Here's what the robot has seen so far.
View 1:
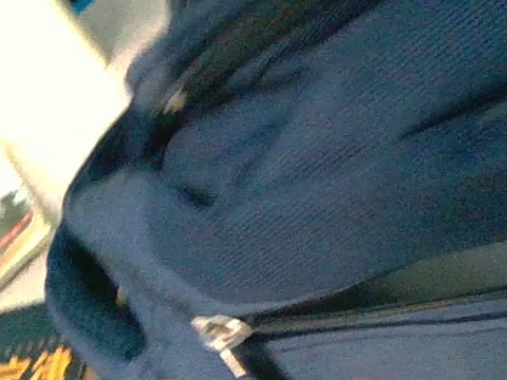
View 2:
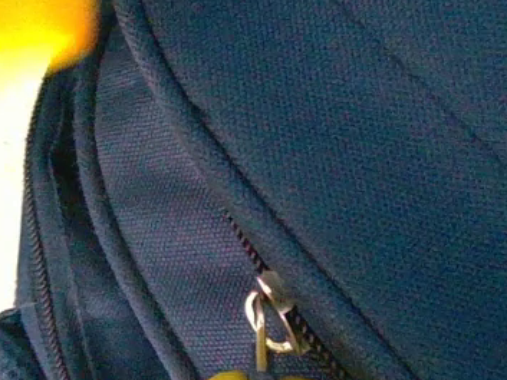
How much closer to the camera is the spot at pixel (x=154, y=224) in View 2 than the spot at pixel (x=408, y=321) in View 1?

2.7 centimeters.

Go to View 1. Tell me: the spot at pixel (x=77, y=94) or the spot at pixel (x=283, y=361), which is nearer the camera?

The spot at pixel (x=283, y=361).

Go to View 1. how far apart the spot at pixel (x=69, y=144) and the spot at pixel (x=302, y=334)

Around 35.2 centimeters.

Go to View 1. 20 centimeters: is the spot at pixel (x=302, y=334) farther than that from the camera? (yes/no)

No.

